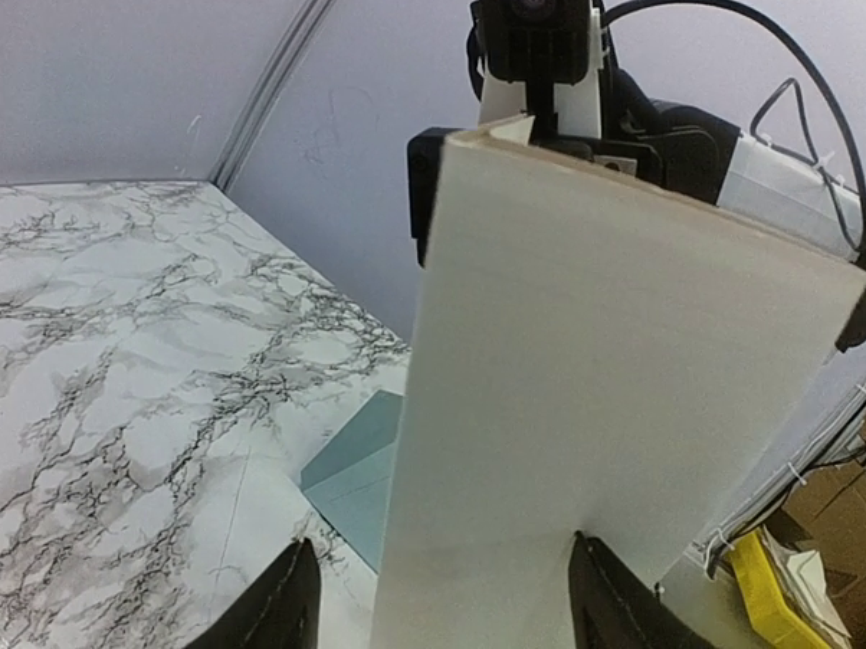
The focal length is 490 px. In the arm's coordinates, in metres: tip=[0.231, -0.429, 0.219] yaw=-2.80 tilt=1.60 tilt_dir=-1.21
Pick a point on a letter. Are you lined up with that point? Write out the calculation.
Letter: at (604, 392)
Going straight down, the gripper lands at: (445, 566)
Error right in the picture ≈ -0.001 m
Error up in the picture ≈ 0.004 m
Picture right, in the arm's axes = (cos(yaw), sin(yaw)) = (cos(-2.80), sin(-2.80)) = (-0.942, -0.335)
Picture up, in the arm's axes = (-sin(yaw), cos(yaw)) = (0.335, -0.942)
Move = error right × picture right + error up × picture up = -0.001 × (-0.942, -0.335) + 0.004 × (0.335, -0.942) = (0.002, -0.003) m
New position = tip + move = (0.231, -0.429) + (0.002, -0.003) = (0.233, -0.432) m
Length of the move = √(0.002² + (-0.003)²) = 0.004 m
Lined up (within 0.02 m)? 0.004 < 0.02, so yes
